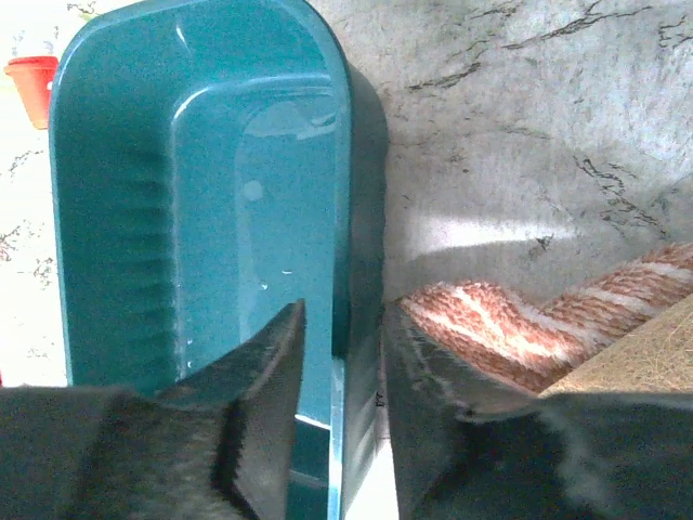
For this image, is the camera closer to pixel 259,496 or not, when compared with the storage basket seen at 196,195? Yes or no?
Yes.
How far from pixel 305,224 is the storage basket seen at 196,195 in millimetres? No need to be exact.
74mm.
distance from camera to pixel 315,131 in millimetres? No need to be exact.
208mm.
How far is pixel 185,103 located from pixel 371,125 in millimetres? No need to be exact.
132mm.
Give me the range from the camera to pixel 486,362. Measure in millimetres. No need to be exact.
161mm.
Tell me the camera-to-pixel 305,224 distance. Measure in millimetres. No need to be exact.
219mm.
